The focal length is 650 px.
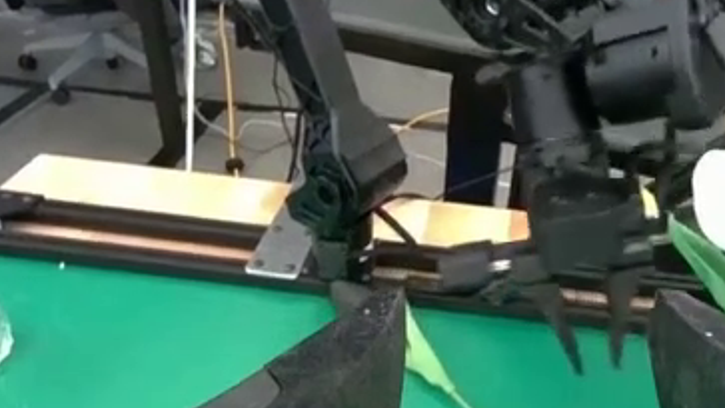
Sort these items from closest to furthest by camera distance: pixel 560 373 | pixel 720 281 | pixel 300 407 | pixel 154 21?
pixel 300 407
pixel 720 281
pixel 560 373
pixel 154 21

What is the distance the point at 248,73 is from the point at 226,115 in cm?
39.8

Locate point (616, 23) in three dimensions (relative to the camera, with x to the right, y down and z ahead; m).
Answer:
(0.141, -0.101, 0.343)

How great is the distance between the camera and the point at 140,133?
2515 mm

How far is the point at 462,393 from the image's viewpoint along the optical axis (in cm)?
52.7

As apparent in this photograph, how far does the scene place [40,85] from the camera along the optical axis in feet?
9.229

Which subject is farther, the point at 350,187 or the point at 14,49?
the point at 14,49

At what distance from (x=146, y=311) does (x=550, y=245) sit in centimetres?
39.3

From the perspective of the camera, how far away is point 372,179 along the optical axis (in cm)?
55.4

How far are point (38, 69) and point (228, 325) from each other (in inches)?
106.43

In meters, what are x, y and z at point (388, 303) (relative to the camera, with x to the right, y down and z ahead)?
(0.004, 0.015, 0.101)

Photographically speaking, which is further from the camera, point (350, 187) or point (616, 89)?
point (350, 187)

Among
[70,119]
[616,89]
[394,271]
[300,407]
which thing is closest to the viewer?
[300,407]

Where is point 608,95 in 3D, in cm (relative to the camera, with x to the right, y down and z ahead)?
(14.0, -6.2, 35.1)

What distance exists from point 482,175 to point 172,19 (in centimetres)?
157.7

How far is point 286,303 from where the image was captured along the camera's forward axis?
24.30 inches

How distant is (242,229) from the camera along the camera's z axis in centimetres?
68.4

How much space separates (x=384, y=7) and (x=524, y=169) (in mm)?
528

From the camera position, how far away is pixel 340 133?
0.536 m

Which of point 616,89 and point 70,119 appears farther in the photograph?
point 70,119

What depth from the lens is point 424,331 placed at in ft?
1.920

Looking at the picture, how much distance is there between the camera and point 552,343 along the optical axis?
1.871 feet

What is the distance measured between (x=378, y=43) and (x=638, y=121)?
1.652 ft
